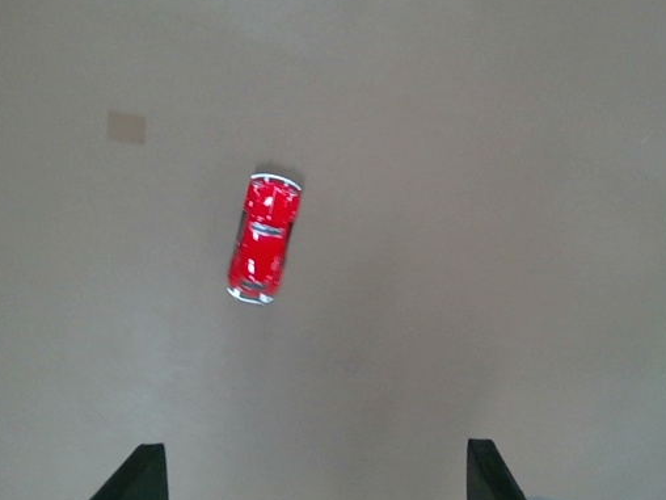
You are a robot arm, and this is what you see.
[request] How far does the point at (502,42) lie from the point of view of this shot (centimeters)? A rough figure will do.
[reply] Looks like 43 centimeters.
[request] the depth at the point at (226,381) (centimeters)? A rough figure will do.
[reply] The depth is 50 centimeters.
[request] The point at (657,54) — depth (centimeters)? A rough figure will do.
[reply] 45 centimeters, roughly.
[request] So how far away from us is the point at (220,45) in this picture (centimeters)? A rough figure will do.
[reply] The point at (220,45) sits about 41 centimeters away.
